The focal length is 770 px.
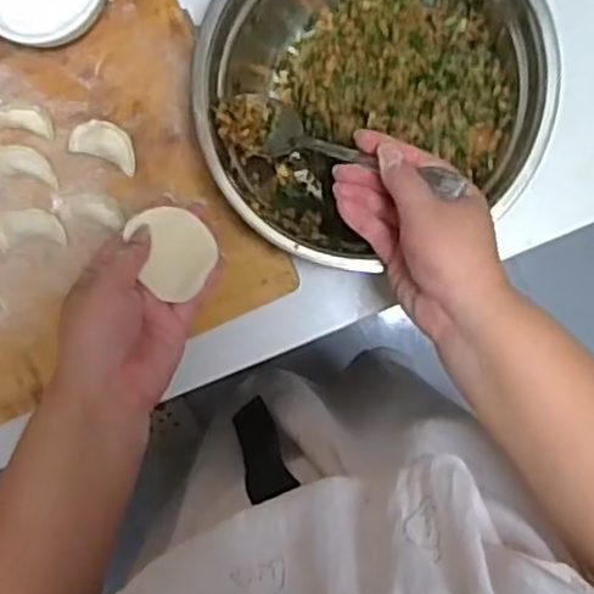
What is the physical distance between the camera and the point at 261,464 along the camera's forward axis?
55.6 centimetres

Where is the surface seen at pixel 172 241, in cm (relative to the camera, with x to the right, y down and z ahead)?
(-7.7, -3.3, 47.8)

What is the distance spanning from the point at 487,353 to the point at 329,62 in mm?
250

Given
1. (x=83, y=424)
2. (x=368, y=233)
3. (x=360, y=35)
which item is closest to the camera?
(x=83, y=424)

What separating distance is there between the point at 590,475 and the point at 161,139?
0.371m

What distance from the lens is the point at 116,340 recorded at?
0.425 metres

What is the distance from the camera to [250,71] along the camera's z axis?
565mm

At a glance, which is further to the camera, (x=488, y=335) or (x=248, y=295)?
(x=248, y=295)

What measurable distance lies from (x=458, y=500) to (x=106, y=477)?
7.46 inches

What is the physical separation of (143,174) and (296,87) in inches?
5.06

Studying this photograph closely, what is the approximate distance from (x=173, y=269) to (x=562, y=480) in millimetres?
252

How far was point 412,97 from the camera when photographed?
55.0 centimetres

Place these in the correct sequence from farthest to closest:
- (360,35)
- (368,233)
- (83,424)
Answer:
(360,35) > (368,233) > (83,424)

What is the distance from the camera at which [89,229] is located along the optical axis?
0.573m

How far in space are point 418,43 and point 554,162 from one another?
0.149 meters

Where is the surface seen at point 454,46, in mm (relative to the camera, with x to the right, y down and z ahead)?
(107, -170, 559)

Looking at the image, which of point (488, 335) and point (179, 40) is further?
point (179, 40)

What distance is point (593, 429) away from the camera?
386 millimetres

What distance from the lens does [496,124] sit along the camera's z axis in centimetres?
55.2

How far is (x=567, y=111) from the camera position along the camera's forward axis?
63.2 centimetres

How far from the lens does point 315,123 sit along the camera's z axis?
22.25 inches

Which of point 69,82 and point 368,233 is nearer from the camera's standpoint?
point 368,233

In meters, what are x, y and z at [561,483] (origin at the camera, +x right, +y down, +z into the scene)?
(0.135, 0.096, 0.396)
